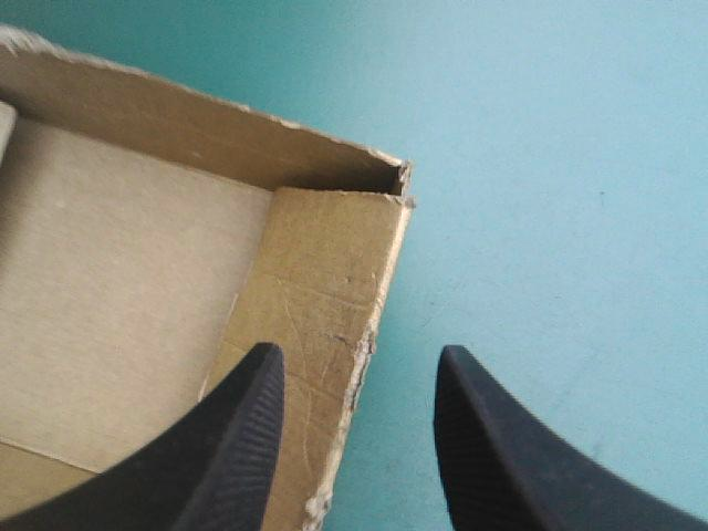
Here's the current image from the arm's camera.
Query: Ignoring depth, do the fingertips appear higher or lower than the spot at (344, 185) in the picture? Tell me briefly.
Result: In the picture, the fingertips appear lower than the spot at (344, 185).
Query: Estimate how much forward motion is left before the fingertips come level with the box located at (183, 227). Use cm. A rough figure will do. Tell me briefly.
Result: Approximately 18 centimeters.
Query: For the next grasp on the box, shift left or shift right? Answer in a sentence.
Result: It's left for the box.
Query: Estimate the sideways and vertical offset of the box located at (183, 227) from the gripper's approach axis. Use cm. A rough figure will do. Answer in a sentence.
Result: Move the gripper 10 centimeters to the left and 3 centimeters down.
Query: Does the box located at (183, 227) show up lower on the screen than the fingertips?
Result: No.
